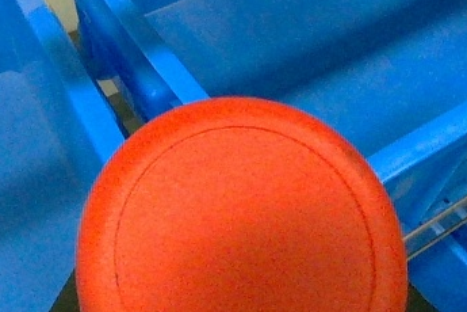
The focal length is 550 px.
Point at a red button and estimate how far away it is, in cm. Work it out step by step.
Pixel: (241, 251)
Edge pixels: (77, 245), (404, 245)
Span in pixels = 404 - 77 = 327 px
True span ≈ 4.0 cm
Distance from the camera = focal length × true span / span in pixels = 550 × 4.0 / 327 = 6.7 cm
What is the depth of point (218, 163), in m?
0.066
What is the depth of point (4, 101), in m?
0.495
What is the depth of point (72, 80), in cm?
30.6
